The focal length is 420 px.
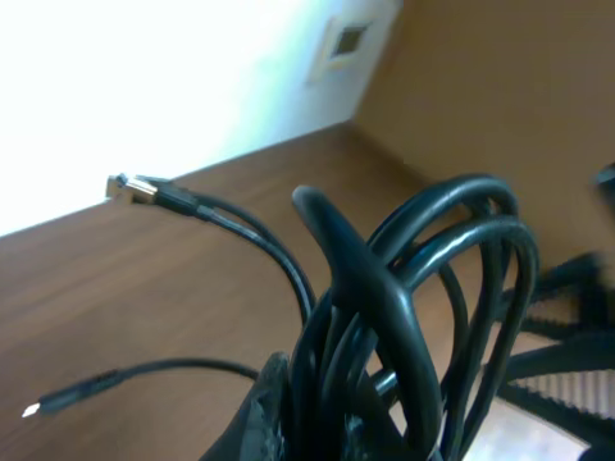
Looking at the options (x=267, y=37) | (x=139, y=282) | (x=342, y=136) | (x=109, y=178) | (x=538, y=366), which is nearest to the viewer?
(x=538, y=366)

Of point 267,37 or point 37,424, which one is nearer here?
point 37,424

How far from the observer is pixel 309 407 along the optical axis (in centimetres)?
8.3

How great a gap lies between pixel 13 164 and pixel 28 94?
87 millimetres

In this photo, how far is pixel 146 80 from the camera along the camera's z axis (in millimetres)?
530

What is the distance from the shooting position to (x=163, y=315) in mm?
514

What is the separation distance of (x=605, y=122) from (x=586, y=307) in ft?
2.065

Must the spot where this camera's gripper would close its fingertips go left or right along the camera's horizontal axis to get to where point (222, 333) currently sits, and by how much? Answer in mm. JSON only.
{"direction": "left", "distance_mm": 108}

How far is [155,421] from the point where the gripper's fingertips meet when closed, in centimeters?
40.3

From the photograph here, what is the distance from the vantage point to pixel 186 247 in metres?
0.600

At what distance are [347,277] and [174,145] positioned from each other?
24.26 inches

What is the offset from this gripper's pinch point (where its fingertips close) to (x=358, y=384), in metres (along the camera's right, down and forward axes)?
(0.007, -0.005, -0.017)

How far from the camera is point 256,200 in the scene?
0.720 m

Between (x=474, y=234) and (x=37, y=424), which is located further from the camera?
(x=37, y=424)

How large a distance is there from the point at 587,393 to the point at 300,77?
0.700 meters

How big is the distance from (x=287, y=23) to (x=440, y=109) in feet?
1.349

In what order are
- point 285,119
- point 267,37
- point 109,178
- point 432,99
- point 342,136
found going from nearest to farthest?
1. point 109,178
2. point 267,37
3. point 285,119
4. point 432,99
5. point 342,136

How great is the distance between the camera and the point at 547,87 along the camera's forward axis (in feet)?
2.473

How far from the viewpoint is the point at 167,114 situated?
593 mm

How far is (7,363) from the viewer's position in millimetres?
426

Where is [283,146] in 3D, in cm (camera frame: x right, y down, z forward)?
(-4.8, -17.4, 86.4)

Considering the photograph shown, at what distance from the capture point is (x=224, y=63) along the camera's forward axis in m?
0.609

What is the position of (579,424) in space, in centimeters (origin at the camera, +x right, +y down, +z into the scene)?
(12.7, 9.0, 18.7)

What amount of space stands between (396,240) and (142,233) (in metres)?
0.564

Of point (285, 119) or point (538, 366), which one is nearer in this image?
point (538, 366)

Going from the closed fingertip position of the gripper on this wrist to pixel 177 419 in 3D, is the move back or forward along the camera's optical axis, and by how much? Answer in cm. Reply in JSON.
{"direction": "forward", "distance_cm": 34.1}

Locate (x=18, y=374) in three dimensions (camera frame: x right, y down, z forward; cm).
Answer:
(-28.8, 14.4, 42.2)
